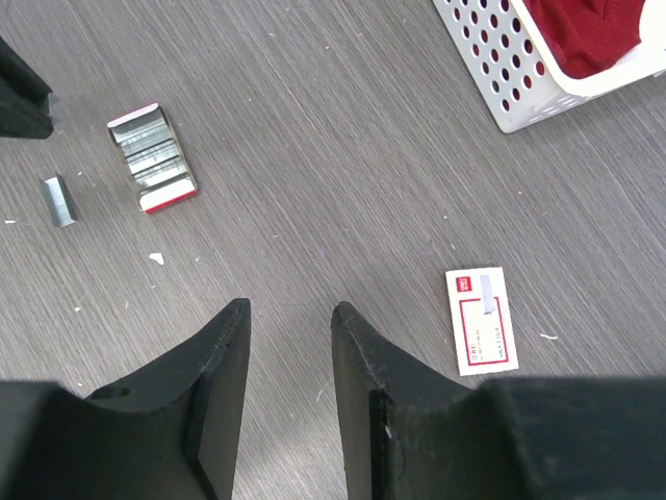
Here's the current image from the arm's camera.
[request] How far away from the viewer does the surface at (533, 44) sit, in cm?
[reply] 26.3 cm
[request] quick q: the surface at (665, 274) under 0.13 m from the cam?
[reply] nope
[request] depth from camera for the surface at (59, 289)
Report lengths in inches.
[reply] 11.4 in
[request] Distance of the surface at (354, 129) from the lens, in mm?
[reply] 327 mm
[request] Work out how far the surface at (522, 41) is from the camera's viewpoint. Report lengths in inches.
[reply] 10.7 in
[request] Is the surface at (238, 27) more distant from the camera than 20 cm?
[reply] yep
